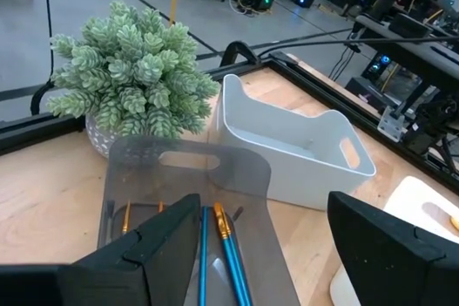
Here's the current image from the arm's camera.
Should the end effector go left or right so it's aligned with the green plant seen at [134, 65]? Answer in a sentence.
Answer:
Relative to the gripper, the green plant seen at [134, 65] is on the left.
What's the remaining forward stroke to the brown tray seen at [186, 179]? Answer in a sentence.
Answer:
For the fingertips to be even with the brown tray seen at [186, 179], the arm must advance 15.4 cm.
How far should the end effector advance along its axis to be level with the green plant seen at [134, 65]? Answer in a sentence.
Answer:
The forward offset of the green plant seen at [134, 65] from the gripper's fingertips along the approach axis is 14.0 cm.
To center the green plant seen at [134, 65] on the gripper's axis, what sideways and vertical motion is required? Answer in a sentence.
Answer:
Aligning the claw with the green plant seen at [134, 65] in the end effector's frame takes 9.3 cm to the left and 4.3 cm up.
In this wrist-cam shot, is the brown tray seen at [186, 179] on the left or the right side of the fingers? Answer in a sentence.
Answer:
To reach the brown tray seen at [186, 179], the hand has to go left.
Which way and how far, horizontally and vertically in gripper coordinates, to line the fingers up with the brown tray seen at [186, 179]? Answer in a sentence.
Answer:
The sideways and vertical offset from the gripper's axis to the brown tray seen at [186, 179] is 5.9 cm to the left and 6.4 cm down.
